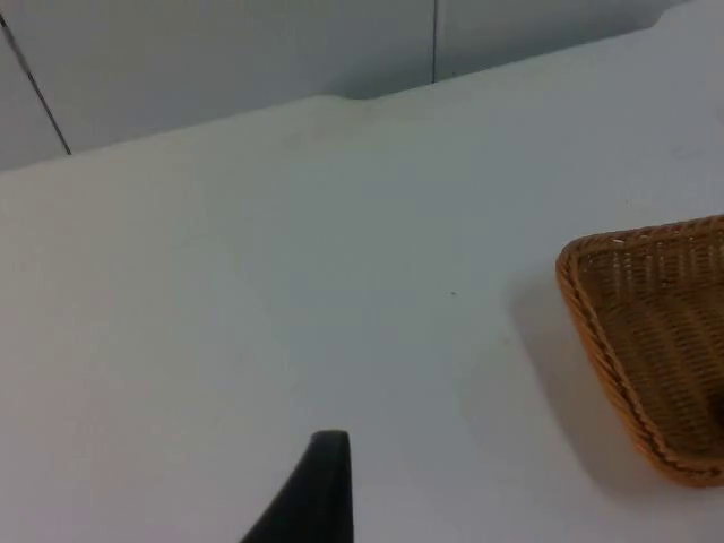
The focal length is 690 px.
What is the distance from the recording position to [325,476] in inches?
3.87

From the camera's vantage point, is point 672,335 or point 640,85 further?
point 640,85

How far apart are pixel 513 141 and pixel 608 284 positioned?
0.724 ft

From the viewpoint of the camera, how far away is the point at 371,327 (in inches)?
21.95

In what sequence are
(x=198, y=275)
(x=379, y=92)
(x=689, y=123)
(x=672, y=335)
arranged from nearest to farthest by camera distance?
(x=672, y=335), (x=198, y=275), (x=689, y=123), (x=379, y=92)

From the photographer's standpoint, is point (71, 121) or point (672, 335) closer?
point (672, 335)

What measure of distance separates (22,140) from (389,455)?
0.496m

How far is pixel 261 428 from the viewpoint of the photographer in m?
0.505

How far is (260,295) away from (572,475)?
0.926 ft

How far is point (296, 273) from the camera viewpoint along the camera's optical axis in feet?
1.969

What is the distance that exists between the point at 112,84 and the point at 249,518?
450 millimetres

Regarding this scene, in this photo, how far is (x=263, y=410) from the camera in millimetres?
514

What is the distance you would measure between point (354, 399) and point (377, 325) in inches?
2.76

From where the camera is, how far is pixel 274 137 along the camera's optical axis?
2.378 ft

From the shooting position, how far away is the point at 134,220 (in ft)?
2.153

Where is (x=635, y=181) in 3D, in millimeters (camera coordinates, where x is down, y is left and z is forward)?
(-95, -248, 646)

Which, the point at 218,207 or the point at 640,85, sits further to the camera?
the point at 640,85

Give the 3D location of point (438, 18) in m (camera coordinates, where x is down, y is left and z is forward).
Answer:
(-0.284, -0.077, 0.749)

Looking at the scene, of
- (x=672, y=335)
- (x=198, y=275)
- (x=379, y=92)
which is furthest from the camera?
(x=379, y=92)

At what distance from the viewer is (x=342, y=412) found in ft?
1.670

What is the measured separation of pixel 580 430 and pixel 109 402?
34.7 centimetres

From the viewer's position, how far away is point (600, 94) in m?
0.735

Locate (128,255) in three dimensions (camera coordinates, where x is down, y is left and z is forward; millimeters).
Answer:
(-26, 214, 627)
